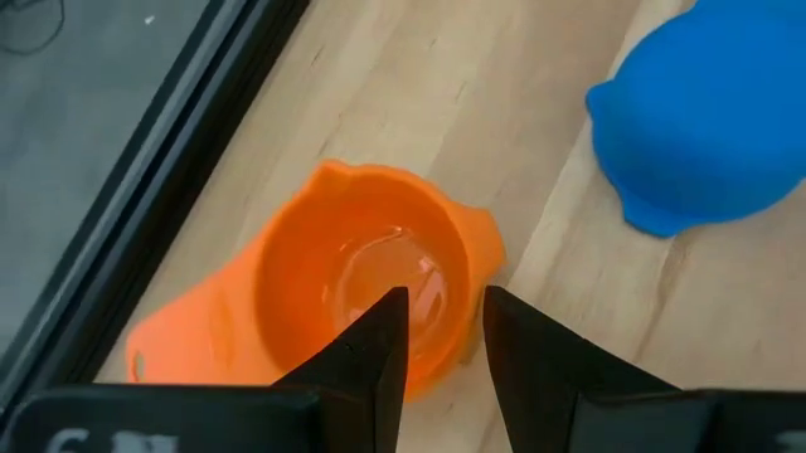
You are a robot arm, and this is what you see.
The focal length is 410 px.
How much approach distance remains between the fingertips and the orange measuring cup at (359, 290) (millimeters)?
35 millimeters
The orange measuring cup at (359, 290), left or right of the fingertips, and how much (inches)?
1.1 inches to the left
